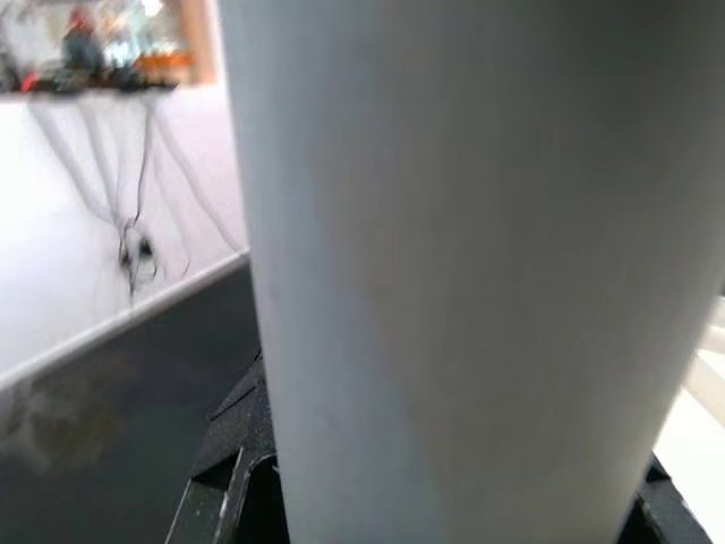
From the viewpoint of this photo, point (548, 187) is 1.7in away.
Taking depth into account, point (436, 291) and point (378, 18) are 1.1in apart.
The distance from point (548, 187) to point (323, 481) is 1.8in.
